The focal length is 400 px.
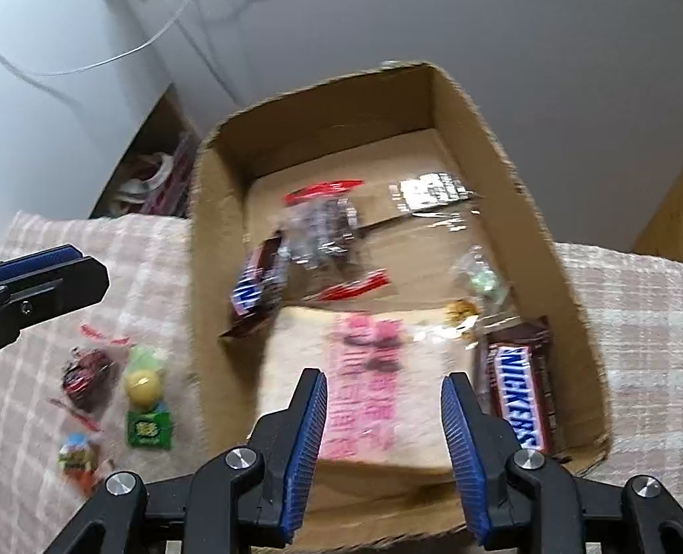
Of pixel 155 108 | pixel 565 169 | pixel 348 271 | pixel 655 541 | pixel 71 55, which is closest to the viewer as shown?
pixel 655 541

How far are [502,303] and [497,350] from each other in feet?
0.135

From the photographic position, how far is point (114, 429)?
9.70 inches

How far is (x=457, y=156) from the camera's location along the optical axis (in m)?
0.257

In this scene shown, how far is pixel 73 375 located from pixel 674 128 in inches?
32.08

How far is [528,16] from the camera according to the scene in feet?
1.321

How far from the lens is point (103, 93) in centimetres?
52.9

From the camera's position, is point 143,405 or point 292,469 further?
point 143,405

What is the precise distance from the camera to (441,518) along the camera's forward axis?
0.137 meters

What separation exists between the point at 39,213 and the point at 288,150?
434 millimetres

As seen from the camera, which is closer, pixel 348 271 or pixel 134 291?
pixel 348 271

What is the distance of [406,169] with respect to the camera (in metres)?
0.274

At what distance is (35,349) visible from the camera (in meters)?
0.299

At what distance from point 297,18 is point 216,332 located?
50.6 cm

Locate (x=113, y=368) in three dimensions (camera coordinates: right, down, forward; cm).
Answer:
(-17.3, 6.7, 26.4)

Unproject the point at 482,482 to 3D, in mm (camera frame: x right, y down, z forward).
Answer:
(28, 42, 72)

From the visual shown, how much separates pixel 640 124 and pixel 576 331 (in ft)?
1.838

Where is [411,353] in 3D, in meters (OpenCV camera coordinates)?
(0.032, 0.035, 0.181)

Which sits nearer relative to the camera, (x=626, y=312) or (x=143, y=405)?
(x=626, y=312)

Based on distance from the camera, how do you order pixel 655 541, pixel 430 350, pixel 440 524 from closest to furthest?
pixel 655 541, pixel 440 524, pixel 430 350

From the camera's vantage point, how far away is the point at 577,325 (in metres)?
0.153

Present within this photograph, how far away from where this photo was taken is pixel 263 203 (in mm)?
290

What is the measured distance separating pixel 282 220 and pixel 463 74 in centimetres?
42.1
